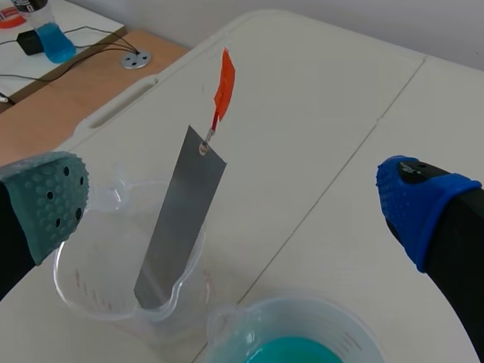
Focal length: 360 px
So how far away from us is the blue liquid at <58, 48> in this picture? I'd say 86.6 centimetres.
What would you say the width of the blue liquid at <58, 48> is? About 5.9 centimetres across.
